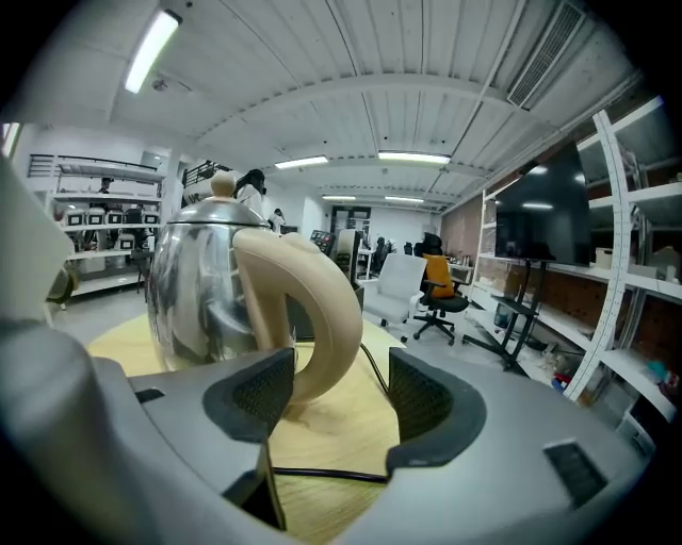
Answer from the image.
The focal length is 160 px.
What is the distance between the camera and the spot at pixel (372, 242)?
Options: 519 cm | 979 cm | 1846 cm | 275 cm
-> 519 cm
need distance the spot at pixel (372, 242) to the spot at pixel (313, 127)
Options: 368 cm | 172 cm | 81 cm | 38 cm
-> 368 cm
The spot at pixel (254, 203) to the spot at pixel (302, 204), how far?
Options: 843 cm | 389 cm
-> 389 cm
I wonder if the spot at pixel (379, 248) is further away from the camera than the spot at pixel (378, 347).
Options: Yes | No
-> Yes
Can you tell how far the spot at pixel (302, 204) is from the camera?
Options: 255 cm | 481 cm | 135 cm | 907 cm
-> 481 cm
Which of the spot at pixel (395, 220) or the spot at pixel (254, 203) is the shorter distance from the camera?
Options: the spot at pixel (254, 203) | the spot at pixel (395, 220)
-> the spot at pixel (254, 203)
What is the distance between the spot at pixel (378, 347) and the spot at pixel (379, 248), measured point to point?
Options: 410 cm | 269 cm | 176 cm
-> 410 cm
